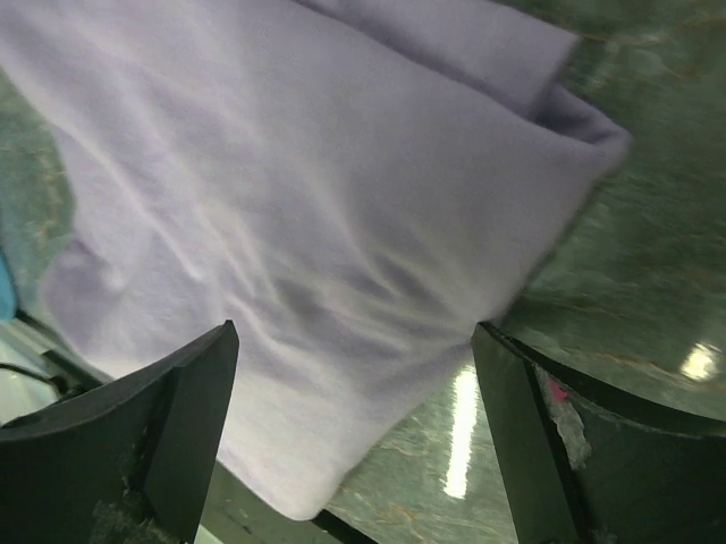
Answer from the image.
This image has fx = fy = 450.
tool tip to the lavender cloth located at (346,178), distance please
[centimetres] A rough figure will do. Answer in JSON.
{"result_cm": 5}

